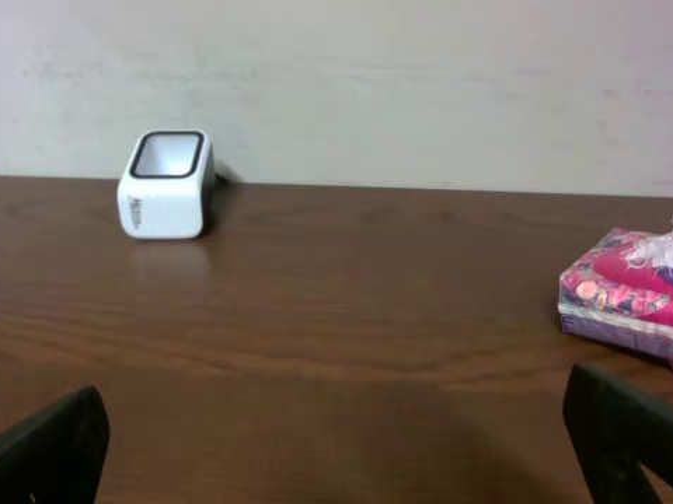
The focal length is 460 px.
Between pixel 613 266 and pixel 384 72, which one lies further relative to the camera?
pixel 384 72

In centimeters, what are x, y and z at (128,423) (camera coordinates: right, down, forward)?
(-13.4, 11.1, 28.7)

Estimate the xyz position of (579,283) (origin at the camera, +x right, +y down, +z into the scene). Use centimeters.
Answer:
(18.2, 2.4, 34.4)

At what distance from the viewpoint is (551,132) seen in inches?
22.28

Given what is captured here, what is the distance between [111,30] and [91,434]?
1.925 feet

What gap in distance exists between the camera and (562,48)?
0.518 meters

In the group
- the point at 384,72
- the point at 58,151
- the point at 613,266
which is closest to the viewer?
the point at 613,266

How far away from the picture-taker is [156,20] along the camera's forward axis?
52.8cm

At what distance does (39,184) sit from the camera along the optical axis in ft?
2.018

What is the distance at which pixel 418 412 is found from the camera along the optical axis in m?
0.302

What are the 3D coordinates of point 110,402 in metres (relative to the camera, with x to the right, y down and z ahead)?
(-0.153, 0.102, 0.301)

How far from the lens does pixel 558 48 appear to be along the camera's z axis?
51.9 centimetres

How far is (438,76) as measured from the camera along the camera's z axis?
541mm

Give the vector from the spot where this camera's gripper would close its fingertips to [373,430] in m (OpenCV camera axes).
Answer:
(0.027, 0.079, 0.194)

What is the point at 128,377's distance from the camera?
32.1cm

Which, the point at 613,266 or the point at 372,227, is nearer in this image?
the point at 613,266

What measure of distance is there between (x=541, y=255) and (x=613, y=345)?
0.136 m

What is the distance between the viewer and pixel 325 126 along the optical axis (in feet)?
1.901

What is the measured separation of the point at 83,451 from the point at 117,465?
0.215 metres

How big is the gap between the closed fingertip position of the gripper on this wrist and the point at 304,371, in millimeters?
243

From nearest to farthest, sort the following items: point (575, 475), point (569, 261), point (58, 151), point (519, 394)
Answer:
point (575, 475) < point (519, 394) < point (569, 261) < point (58, 151)

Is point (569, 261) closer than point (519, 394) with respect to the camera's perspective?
No

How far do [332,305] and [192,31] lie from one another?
0.377 metres

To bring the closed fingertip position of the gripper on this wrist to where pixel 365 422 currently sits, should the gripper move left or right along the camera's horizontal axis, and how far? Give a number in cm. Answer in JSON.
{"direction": "right", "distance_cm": 2.2}

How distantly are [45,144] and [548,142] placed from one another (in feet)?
2.202

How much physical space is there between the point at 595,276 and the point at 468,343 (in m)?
0.105

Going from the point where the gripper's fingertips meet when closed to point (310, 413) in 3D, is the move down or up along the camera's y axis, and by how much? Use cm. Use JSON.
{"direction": "down", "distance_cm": 7.2}
